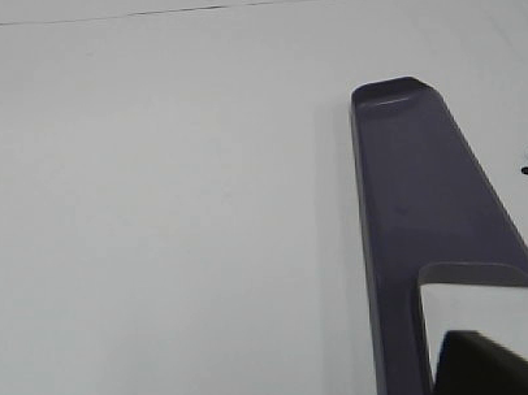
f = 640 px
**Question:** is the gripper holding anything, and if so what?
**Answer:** can't tell from this view

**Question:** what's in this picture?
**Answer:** A white surface with a long dark purplish-grey tray-like object on the right, a white panel with a dark rim at the lower right, and a blurry black shape in the bottom right corner.

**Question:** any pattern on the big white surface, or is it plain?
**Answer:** plain, no obvious pattern

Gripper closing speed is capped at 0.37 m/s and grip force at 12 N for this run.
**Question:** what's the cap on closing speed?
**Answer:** Closing speed is capped at 0.37 m/s.

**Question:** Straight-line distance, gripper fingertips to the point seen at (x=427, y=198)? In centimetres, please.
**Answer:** approx. 40.3 centimeters

